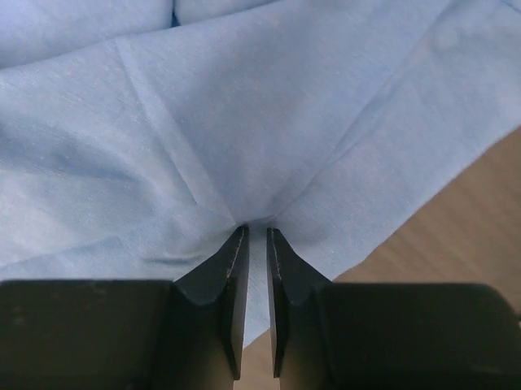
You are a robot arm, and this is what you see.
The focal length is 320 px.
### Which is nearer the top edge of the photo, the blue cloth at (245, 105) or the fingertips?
the blue cloth at (245, 105)

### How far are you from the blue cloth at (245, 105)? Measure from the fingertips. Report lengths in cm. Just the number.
5.8

